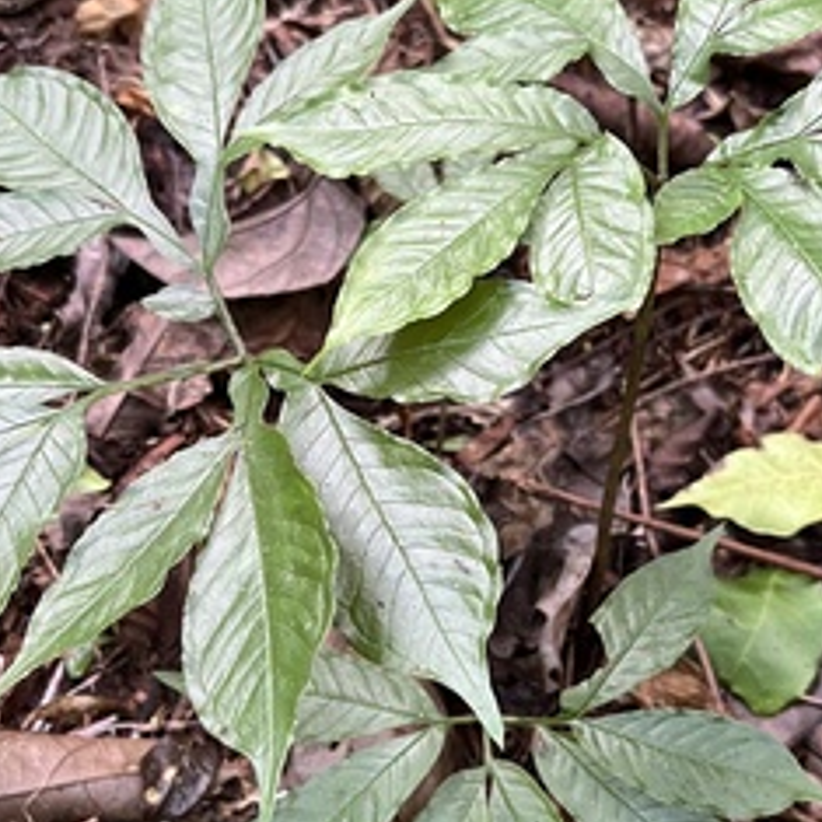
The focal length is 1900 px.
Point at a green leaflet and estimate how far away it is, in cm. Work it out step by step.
Pixel: (260, 606)
Edge pixels: (264, 813), (271, 428)
Size in pixels = √((271 − 264)² + (813 − 428)²) = 385 px
Actual size ≈ 9.8 cm
Depth = focal length × actual size ÷ size in pixels = 1900 × 9.8 ÷ 385 = 48.4 cm
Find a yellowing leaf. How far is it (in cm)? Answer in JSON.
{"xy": [799, 487], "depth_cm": 70.7}
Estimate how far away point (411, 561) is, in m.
0.501
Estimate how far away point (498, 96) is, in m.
0.529
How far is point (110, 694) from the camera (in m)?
0.689
